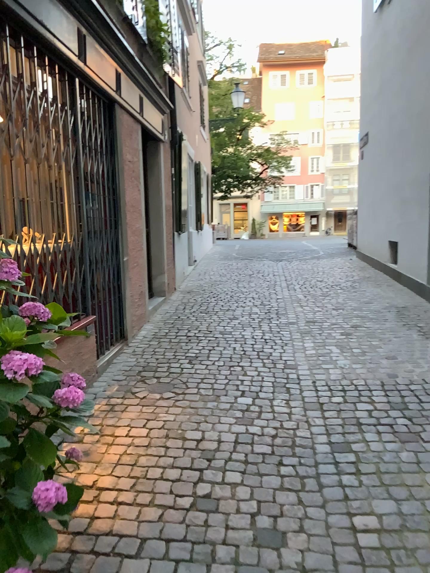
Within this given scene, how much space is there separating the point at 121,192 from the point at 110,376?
1.63 m

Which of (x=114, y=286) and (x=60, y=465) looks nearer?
(x=60, y=465)

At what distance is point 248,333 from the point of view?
4.70m

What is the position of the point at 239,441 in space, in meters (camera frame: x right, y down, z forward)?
(0.14, 0.88, 2.59)

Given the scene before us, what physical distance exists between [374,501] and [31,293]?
2.03 metres

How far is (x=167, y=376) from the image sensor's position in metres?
3.56

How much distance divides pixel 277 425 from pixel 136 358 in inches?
61.9

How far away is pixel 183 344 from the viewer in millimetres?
4359

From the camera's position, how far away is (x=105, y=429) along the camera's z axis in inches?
106

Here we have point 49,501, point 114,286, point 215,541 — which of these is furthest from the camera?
point 114,286

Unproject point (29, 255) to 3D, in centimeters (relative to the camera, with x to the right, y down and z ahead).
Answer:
(-103, -14, 265)

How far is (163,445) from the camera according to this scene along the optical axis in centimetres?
253

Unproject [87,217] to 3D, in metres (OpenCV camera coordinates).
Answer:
(-0.94, -0.47, 3.52)

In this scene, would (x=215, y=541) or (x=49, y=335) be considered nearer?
(x=49, y=335)

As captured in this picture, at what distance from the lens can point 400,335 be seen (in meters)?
4.37

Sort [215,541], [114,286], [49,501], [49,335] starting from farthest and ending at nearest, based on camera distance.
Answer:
[114,286]
[215,541]
[49,335]
[49,501]

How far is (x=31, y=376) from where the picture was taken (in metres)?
1.41

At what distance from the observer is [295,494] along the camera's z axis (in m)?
2.13

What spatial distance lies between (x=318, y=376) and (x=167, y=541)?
1.96 m

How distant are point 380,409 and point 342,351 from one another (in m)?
1.15

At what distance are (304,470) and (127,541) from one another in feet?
3.03

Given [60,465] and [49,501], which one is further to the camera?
[60,465]

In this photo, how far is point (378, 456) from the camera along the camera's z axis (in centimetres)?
239
